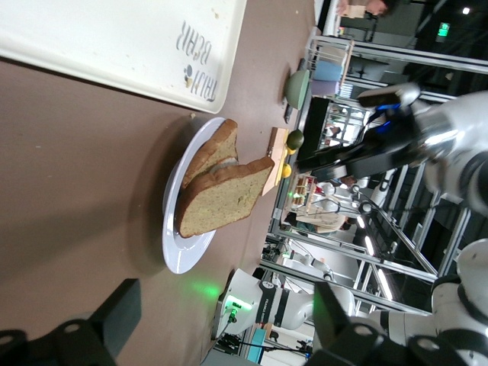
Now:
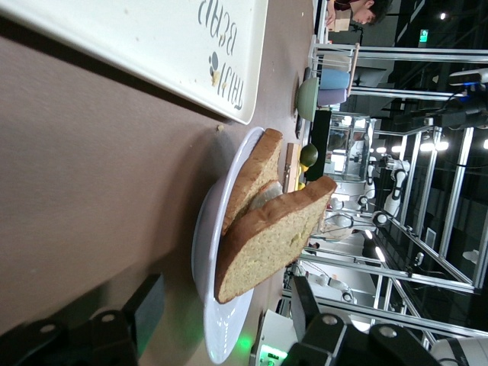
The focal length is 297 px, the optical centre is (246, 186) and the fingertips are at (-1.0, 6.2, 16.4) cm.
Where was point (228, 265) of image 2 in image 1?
[185, 207]
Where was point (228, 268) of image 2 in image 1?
[186, 210]
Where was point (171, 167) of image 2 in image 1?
[151, 140]
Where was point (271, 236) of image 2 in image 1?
[219, 193]
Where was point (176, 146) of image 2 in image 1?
[155, 127]
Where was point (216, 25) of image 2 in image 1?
[192, 47]
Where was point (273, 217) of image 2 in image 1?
[219, 180]
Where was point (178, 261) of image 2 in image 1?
[152, 202]
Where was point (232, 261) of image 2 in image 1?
[188, 206]
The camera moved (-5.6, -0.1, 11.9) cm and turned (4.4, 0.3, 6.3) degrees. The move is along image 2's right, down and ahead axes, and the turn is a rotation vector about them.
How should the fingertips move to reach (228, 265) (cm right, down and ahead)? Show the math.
In image 1: (185, 207)
Lens distortion: small
With the camera's turn undone = (185, 207) rotated by (-4.4, -0.3, -6.3) degrees = (187, 237)
Shift in x = 187 − 228 = -41 px
Pixels from centre = 187 − 246 = -59 px
Depth = (focal length × move right − pixels from centre × move ahead) ÷ shift = (297 × (-5.6) − (-59) × 11.9) ÷ (-41) = (-1663.2 − (-702.1)) ÷ (-41) = -961.1 ÷ (-41) = 23.4 cm
Right of the camera = (x − centre x) × depth ÷ focal length = (228 − 246) × 23.4 ÷ 297 = -1.4 cm
Down from the camera = (y − centre y) × depth ÷ focal length = (265 − 186) × 23.4 ÷ 297 = 6.2 cm
Offset = (right, down, depth) − fingertips = (-1.4, 6.2, 23.4) − (-1.0, 6.2, 16.4) = (-0.4, 0.0, 7.0) cm
Between the fingers? no
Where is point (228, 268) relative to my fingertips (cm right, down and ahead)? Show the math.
In image 1: (186, 210)
Lens distortion: small
With the camera's turn undone = (186, 210) rotated by (-4.4, -0.3, -6.3) degrees = (188, 240)
Shift in x = 188 − 228 = -40 px
Pixels from centre = 188 − 246 = -58 px
Depth = (focal length × move right − pixels from centre × move ahead) ÷ shift = (297 × (-5.6) − (-58) × 11.9) ÷ (-40) = (-1663.2 − (-690.2)) ÷ (-40) = -973 ÷ (-40) = 24.3 cm
Right of the camera = (x − centre x) × depth ÷ focal length = (228 − 246) × 24.3 ÷ 297 = -1.5 cm
Down from the camera = (y − centre y) × depth ÷ focal length = (268 − 186) × 24.3 ÷ 297 = 6.7 cm
Offset = (right, down, depth) − fingertips = (-1.5, 6.7, 24.3) − (-1.0, 6.2, 16.4) = (-0.5, 0.5, 7.9) cm
Between the fingers? no
